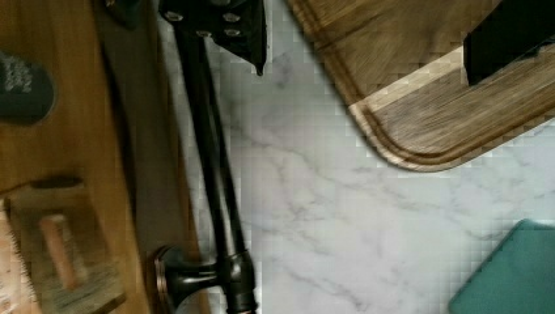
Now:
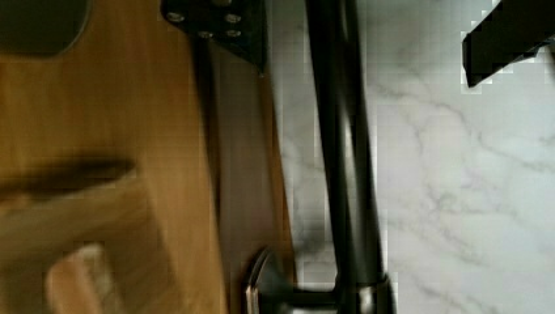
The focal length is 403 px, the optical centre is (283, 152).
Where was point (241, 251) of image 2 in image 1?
[151, 239]
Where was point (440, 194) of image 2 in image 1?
[297, 208]
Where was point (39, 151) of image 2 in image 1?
[27, 178]
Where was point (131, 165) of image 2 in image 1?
[79, 180]
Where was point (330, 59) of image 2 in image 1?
[202, 121]
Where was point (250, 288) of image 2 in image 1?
[158, 260]
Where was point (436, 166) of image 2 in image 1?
[292, 190]
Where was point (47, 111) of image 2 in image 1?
[33, 155]
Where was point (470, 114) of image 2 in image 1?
[310, 155]
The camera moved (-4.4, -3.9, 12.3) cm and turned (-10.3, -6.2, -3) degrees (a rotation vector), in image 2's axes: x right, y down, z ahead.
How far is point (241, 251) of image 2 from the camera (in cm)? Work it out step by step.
Match in image 1: (151, 239)
Lens distortion: small
Corrected for the turn = (151, 239) rotated by (10.3, 6.2, 3) degrees = (198, 158)
Disparity in y = 158 − 251 = -93 px
Pixels from centre = 158 − 152 = 6 px
Depth = (focal length × move down − pixels from centre × move ahead) ÷ disparity = (403 × (-3.9) − 6 × 12.3) ÷ (-93) = (-1571.7 − 73.8) ÷ (-93) = -1645.5 ÷ (-93) = 17.7 cm
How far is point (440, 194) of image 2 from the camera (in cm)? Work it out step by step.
Match in image 1: (297, 208)
Lens distortion: small
Corrected for the turn = (297, 208) rotated by (10.3, 6.2, 3) degrees = (340, 137)
Disparity in x = 340 − 440 = -100 px
Pixels from centre = 340 − 283 = 57 px
Depth = (focal length × move right − pixels from centre × move ahead) ÷ disparity = (403 × (-4.4) − 57 × 12.3) ÷ (-100) = (-1773.2 − 701.1) ÷ (-100) = -2474.3 ÷ (-100) = 24.7 cm
